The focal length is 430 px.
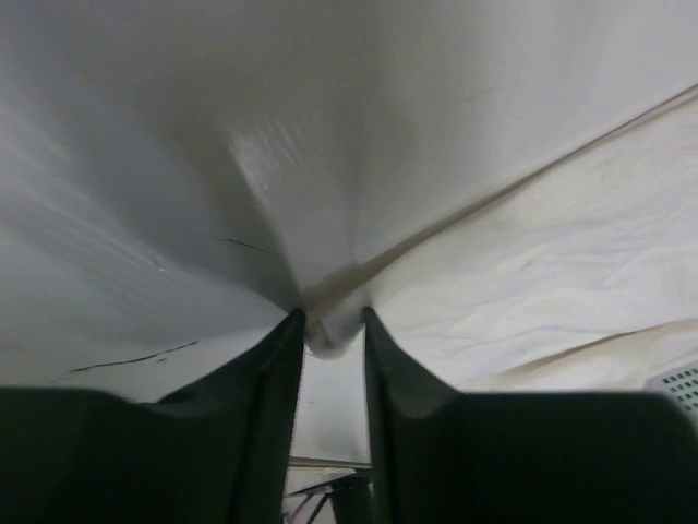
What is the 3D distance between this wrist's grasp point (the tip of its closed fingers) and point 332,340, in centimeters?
2.7

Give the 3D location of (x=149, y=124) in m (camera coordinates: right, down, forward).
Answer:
(-0.034, -0.024, 0.073)

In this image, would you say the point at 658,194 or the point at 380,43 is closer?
the point at 380,43

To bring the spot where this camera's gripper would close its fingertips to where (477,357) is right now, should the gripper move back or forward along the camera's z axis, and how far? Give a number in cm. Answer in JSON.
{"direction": "forward", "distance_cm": 10.6}

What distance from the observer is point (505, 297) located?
0.613 ft

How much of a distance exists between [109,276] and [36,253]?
16 millimetres

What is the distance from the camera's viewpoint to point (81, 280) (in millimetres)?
101

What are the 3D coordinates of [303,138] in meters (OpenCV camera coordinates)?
(-0.009, -0.025, 0.084)

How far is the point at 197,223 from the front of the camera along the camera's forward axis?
96mm

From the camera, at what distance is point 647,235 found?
0.559ft

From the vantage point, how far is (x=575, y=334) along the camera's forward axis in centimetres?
27.7

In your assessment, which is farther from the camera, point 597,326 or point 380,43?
point 597,326

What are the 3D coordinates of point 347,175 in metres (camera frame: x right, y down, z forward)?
(0.000, -0.020, 0.096)

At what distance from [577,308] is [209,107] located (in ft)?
0.729

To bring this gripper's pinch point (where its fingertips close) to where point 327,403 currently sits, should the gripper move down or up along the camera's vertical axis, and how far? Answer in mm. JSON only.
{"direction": "down", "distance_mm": 66}

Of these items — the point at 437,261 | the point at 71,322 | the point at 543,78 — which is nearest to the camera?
the point at 543,78

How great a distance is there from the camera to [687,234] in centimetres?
18.4

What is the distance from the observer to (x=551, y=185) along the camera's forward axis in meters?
0.121

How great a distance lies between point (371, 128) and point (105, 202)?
5.5 centimetres

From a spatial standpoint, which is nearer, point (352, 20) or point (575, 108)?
point (352, 20)

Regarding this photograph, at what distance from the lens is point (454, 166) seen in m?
0.103

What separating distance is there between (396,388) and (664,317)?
30.4 centimetres

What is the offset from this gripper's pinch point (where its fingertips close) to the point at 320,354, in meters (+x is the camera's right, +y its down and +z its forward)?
(-0.006, 0.021, 0.034)

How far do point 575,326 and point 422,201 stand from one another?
19.9 cm

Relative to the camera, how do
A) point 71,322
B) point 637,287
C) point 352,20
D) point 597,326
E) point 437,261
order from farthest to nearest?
point 597,326 → point 637,287 → point 437,261 → point 71,322 → point 352,20

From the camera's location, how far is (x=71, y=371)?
13.7 centimetres

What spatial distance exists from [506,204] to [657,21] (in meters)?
0.052
